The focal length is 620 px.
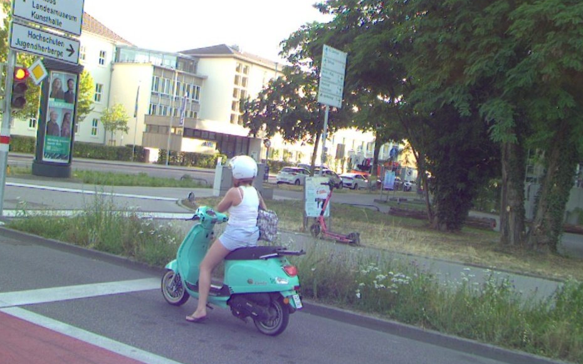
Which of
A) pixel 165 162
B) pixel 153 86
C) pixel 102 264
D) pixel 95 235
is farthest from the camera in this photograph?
pixel 153 86

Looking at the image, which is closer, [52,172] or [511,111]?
[511,111]

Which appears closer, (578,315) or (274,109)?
(578,315)

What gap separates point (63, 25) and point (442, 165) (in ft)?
41.8

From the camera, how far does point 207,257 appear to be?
6.36m

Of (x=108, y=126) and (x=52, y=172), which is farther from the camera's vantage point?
(x=108, y=126)

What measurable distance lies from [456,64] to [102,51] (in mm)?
64323

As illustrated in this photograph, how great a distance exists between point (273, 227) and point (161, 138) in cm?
6030

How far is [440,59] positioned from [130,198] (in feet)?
31.7

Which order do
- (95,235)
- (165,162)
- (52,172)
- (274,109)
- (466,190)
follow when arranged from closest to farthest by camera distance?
(95,235) < (466,190) < (52,172) < (274,109) < (165,162)

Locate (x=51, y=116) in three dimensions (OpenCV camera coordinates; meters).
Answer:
(-9.32, -2.43, 23.14)

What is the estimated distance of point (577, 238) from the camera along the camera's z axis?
25.8m

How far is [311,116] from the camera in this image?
3556cm

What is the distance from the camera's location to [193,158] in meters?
61.5

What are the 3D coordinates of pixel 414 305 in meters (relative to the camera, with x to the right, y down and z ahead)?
(1.44, 1.42, 7.58)

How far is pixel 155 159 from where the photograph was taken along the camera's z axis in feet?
198

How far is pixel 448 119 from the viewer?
20.2 metres

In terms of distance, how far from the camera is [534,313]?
7.53 meters

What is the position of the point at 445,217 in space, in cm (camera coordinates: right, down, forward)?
(502, 111, 2108)

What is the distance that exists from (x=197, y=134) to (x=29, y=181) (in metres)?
52.0

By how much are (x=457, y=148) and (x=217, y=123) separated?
60.3m

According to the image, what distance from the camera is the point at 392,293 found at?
7.90m

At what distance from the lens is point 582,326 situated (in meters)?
7.06
